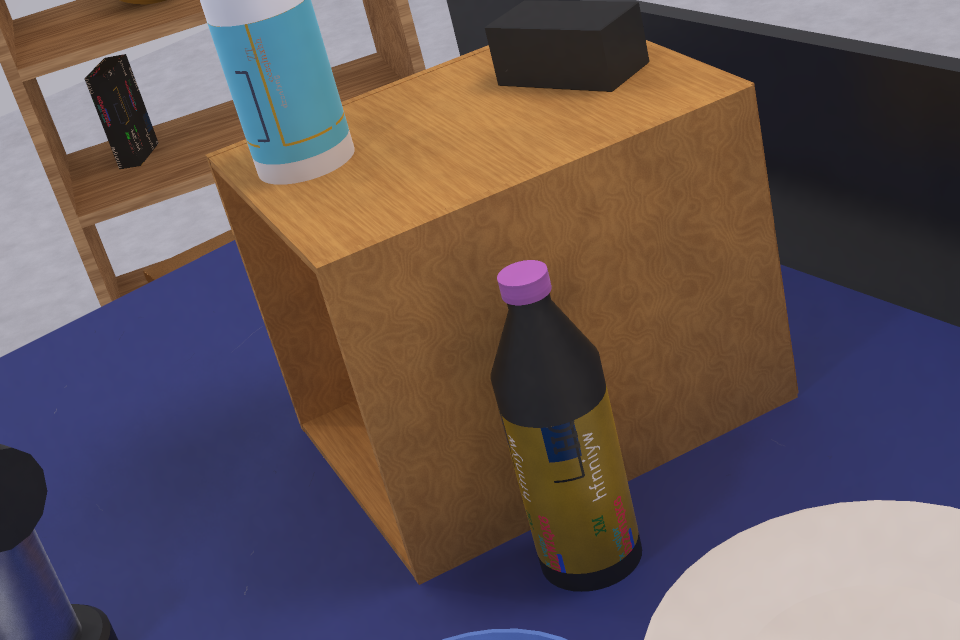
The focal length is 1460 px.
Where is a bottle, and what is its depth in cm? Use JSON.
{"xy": [562, 438], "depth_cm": 86.9}
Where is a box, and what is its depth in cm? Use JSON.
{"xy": [568, 44], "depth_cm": 98.3}
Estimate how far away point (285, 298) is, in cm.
111.8
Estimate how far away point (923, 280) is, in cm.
120.0
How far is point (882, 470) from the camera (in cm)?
96.4
